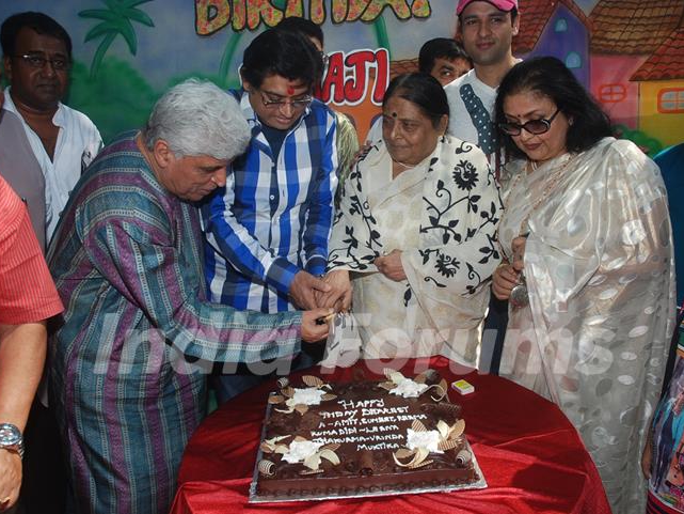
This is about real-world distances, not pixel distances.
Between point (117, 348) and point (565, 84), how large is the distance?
1.88 m

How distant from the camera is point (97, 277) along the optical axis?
220cm

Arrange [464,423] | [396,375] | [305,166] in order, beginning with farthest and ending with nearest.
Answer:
[305,166] > [396,375] > [464,423]

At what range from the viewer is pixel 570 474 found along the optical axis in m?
1.75

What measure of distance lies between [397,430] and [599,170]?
132 centimetres

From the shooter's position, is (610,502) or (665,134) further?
(665,134)

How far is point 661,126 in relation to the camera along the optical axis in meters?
4.58

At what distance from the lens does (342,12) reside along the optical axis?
15.0ft

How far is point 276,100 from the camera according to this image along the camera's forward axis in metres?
2.65

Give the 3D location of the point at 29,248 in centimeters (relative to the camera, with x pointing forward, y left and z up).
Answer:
(172, 80, 2)

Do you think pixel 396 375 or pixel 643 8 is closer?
pixel 396 375

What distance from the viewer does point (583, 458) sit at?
6.02 feet

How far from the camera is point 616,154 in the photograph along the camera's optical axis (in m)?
2.55

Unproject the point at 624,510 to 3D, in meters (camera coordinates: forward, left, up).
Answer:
(2.67, -1.13, -1.01)

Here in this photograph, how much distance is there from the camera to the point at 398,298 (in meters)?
2.89

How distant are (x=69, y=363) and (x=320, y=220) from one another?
119 centimetres

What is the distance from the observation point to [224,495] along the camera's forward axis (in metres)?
1.71

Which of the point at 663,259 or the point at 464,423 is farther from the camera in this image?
the point at 663,259

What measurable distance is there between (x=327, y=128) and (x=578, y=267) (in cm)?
120

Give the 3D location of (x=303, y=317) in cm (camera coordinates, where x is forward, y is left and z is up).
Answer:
(231, 13, -21)

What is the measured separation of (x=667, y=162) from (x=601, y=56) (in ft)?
4.15

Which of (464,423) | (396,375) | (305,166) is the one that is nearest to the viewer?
(464,423)

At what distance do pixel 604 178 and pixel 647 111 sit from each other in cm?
241
